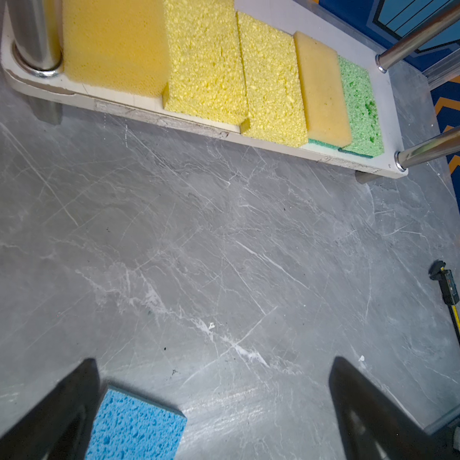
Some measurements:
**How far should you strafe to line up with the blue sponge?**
Left by 0.061 m.

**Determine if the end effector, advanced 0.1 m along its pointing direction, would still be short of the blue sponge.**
No.

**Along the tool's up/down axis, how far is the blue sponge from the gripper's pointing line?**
Down by 0.141 m.

